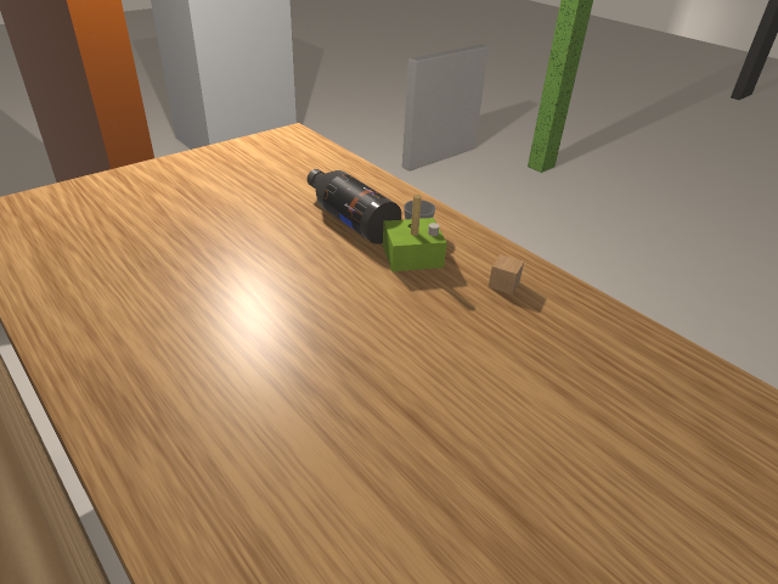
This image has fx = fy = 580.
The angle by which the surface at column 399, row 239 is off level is 1 deg.
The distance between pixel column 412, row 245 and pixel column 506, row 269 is 13.0 cm.
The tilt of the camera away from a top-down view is 53 deg.
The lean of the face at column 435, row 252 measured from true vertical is 0 deg.
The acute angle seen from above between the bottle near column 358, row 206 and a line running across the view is 50 deg.
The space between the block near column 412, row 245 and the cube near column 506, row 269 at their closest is 7.1 cm.
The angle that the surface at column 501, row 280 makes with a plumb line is 0 deg.
